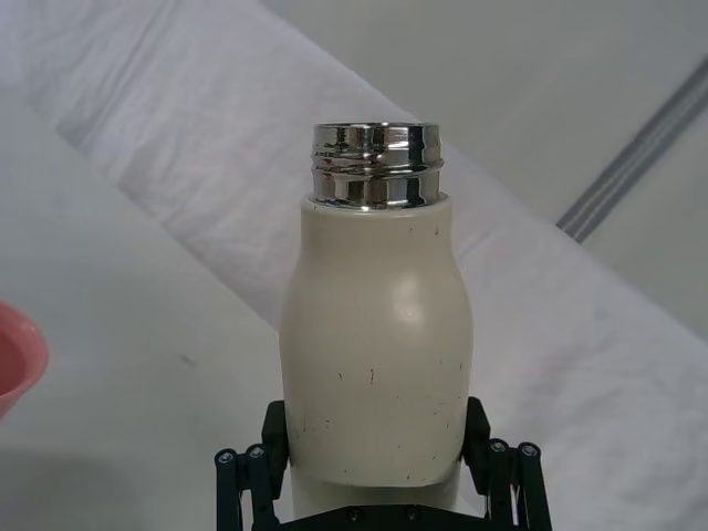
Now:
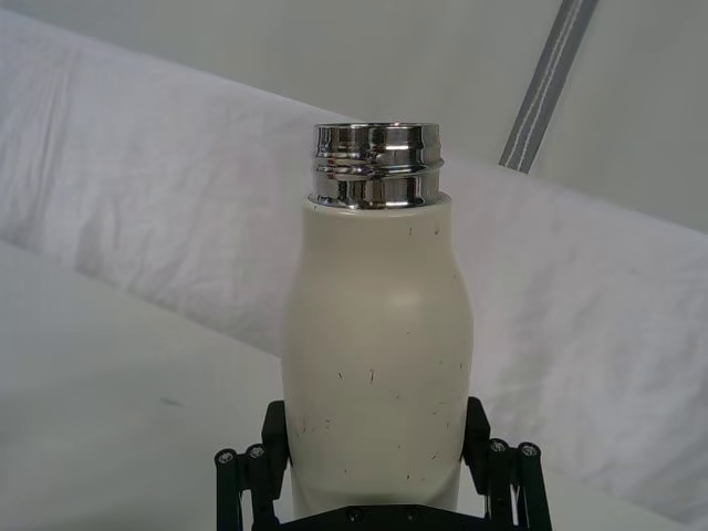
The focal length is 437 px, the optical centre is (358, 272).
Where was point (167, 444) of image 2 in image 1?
[174, 402]
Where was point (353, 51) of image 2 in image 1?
[452, 67]
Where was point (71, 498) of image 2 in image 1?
[79, 432]
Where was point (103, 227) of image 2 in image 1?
[159, 155]
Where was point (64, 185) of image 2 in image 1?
[135, 102]
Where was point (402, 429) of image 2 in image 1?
moved
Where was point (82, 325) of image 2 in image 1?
[117, 250]
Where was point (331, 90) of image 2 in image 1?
[417, 96]
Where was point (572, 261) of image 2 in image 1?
[600, 350]
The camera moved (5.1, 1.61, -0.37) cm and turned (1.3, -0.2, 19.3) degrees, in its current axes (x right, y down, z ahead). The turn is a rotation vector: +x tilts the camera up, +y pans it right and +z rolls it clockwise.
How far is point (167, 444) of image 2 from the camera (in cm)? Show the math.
Match in image 1: (174, 402)
Lens distortion: small
With the camera's turn undone = (174, 402) rotated by (-1.3, 0.2, -19.3) degrees = (230, 466)
Disparity in x = 230 - 167 = 63 px
Pixels from centre = 230 - 358 = -128 px
Depth = (focal length * move right - pixels from centre * move ahead) / disparity = (437 * 5.1 - (-128) * (-0.37)) / 63 = (2228.7 - 47.36) / 63 = 2181.34 / 63 = 34.6 cm
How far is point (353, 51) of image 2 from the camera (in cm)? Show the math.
Match in image 1: (452, 67)
Lens distortion: small
With the camera's turn undone = (452, 67) rotated by (-1.3, 0.2, -19.3) degrees = (382, 59)
Disparity in x = 382 - 353 = 29 px
Pixels from centre = 382 - 358 = 24 px
Depth = (focal length * move right - pixels from centre * move ahead) / disparity = (437 * 5.1 - 24 * (-0.37)) / 29 = (2228.7 - (-8.88)) / 29 = 2237.58 / 29 = 77.2 cm
